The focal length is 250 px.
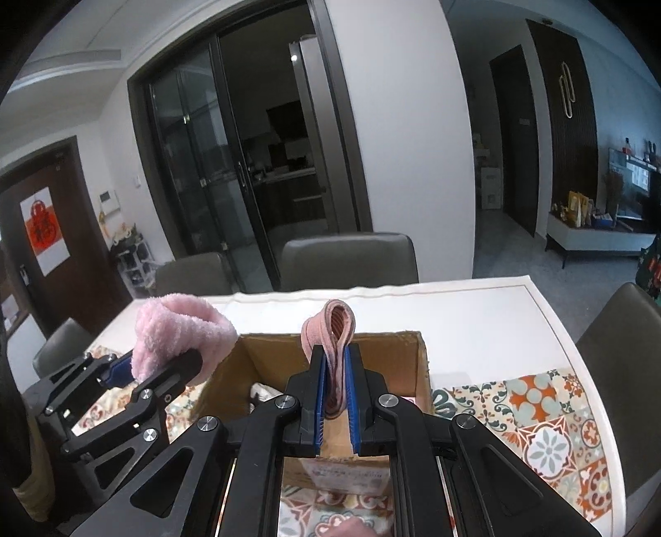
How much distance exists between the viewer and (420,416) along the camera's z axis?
0.069 metres

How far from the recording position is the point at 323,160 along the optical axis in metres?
1.433

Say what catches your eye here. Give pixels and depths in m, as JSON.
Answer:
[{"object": "bench", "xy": [475, 314], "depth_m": 0.459}, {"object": "folded pink ribbed cloth", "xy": [331, 331], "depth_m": 0.125}]

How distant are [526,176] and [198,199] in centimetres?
317.8

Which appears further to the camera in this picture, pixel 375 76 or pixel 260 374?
pixel 375 76

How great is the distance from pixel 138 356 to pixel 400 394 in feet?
1.005

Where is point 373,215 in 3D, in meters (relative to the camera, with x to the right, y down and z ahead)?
(0.211, -0.378, 1.339)

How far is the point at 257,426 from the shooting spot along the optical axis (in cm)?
6.6

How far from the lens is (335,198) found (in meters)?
1.523

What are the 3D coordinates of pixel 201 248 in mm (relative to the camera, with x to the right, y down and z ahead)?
(-1065, -292, 1841)

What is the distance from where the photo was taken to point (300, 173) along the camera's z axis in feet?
10.183

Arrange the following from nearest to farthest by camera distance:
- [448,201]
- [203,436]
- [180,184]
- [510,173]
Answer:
[203,436] → [448,201] → [180,184] → [510,173]

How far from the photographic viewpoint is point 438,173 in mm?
1138

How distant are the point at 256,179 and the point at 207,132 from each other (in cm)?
205.2

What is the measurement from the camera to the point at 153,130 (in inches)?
50.61

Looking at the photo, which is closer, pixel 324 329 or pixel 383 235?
pixel 324 329

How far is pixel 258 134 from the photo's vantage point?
9.912 feet

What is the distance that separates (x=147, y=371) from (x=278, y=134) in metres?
3.682
